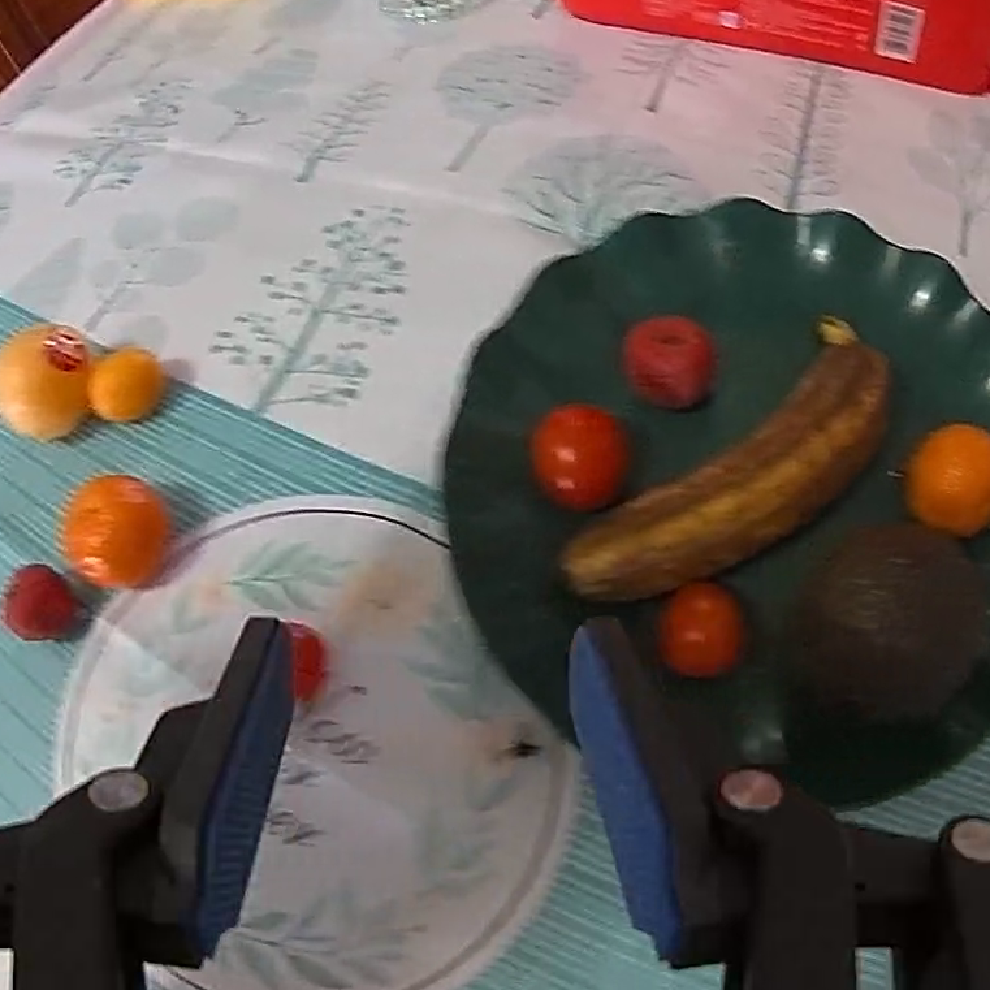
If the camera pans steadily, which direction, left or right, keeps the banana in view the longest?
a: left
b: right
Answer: b
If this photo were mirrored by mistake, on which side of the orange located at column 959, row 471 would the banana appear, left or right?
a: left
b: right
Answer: b
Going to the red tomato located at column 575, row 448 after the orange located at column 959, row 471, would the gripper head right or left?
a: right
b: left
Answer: b
